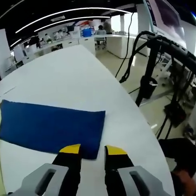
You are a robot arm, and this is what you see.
Input: Estimate depth: the blue sleeve at (52, 127). Report lengths in cm. No need to be exact.
Output: 14 cm
Input: distance from camera to the surface at (77, 129)? Report lengths in cm. No need to be exact.
Output: 14 cm
Input: How far from the camera would you say the surface at (60, 92) is? Report lengths in cm. No need to be exact.
Output: 22 cm
Input: How much larger is the depth of the surface at (86, 80) than that of the surface at (149, 147)? Report lengths in cm. No need to be exact.
Output: 14 cm
Input: does the surface at (75, 61) exceed 20 cm in distance from the camera
Output: yes
